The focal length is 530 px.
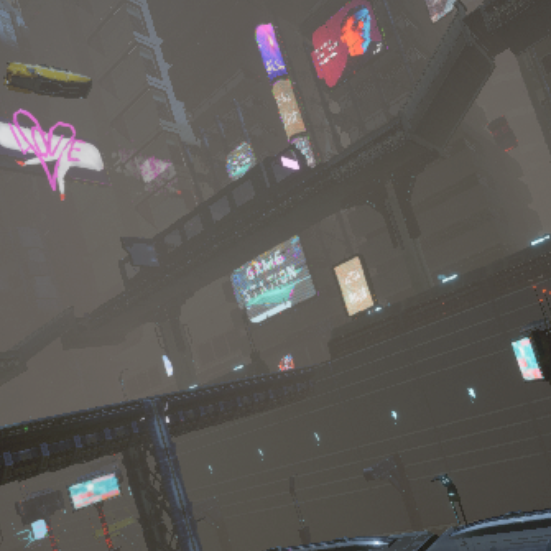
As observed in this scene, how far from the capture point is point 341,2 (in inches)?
1872

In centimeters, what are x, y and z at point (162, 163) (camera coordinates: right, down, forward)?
(-1336, -1341, 7217)

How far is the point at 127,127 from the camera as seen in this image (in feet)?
251

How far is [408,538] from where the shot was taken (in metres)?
29.1

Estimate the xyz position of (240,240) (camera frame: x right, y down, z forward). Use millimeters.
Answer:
(-2308, -2415, 42265)

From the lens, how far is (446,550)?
42.4 feet

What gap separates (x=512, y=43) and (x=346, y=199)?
14379mm

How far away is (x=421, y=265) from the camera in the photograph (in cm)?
3535

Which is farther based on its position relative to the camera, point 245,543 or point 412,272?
point 245,543

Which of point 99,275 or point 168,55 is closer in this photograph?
point 168,55

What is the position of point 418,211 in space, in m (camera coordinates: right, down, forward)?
(12.21, -5.32, 43.98)

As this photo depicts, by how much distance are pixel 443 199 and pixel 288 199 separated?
13.3 metres

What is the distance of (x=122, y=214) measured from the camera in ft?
251

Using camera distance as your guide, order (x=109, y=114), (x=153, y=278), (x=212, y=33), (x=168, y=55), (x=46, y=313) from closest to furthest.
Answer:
(x=153, y=278) < (x=212, y=33) < (x=168, y=55) < (x=109, y=114) < (x=46, y=313)

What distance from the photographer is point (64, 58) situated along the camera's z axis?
278 feet

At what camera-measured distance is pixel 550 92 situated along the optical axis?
35257 mm

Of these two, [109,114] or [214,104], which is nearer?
[214,104]

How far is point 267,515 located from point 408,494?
42.5 ft

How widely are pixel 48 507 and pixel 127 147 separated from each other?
51145 millimetres

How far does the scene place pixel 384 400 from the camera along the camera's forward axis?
32243mm

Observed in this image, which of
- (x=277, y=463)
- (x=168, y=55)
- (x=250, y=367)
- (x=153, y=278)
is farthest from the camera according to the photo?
(x=168, y=55)

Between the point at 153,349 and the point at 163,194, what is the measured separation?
19.9 m

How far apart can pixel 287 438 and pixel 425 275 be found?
15.4m
